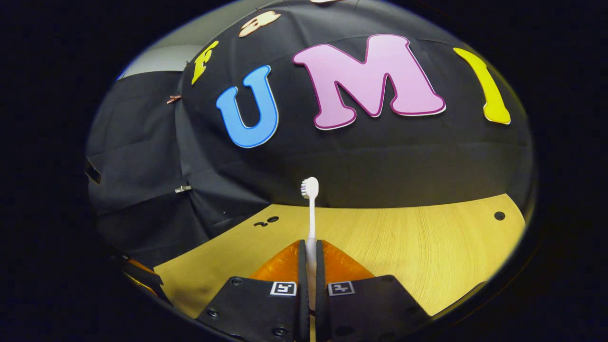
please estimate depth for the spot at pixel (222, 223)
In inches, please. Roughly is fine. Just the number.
29
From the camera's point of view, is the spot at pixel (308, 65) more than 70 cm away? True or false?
false
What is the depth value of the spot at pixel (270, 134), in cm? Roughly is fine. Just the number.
50
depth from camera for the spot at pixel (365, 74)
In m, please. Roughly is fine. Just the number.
0.29
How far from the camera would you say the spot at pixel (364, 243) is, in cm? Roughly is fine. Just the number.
33
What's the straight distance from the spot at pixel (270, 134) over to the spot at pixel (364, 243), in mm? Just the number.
475
